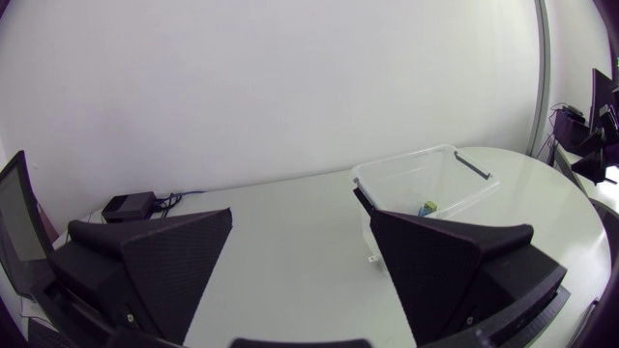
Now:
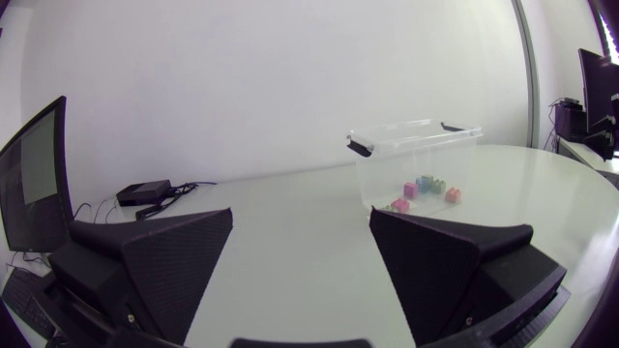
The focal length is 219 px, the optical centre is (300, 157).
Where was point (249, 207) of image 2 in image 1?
[243, 234]
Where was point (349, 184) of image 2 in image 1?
[348, 202]
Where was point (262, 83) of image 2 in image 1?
[247, 82]
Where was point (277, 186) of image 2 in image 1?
[270, 200]
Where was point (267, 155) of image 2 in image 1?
[256, 161]
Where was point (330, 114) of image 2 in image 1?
[327, 116]
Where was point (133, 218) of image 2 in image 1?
hidden
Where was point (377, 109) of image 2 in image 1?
[380, 110]
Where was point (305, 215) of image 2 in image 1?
[304, 250]
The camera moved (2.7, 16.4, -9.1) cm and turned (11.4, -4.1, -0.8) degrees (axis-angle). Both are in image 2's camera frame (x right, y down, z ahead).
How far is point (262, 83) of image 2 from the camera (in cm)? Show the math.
Same point in image 1: (247, 82)
Lens distortion: small
Corrected for the turn = (247, 82) rotated by (-11.4, 4.1, 0.8) degrees = (266, 128)
Shift in y = 128 - 83 = 45 px
Pixels from centre = 128 - 157 = -29 px
Depth = (focal length * move down - pixels from centre * move ahead) / shift = (219 * 16.4 - (-29) * (-9.1)) / 45 = (3591.6 - 263.9) / 45 = 3327.7 / 45 = 73.9 cm
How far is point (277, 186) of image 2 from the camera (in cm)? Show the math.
Same point in image 1: (270, 200)
Lens distortion: small
Corrected for the turn = (270, 200) rotated by (-11.4, 4.1, 0.8) degrees = (284, 247)
Shift in y = 247 - 186 = 61 px
Pixels from centre = 247 - 157 = 90 px
Depth = (focal length * move down - pixels from centre * move ahead) / shift = (219 * 16.4 - 90 * (-9.1)) / 61 = (3591.6 - (-819)) / 61 = 4410.6 / 61 = 72.3 cm
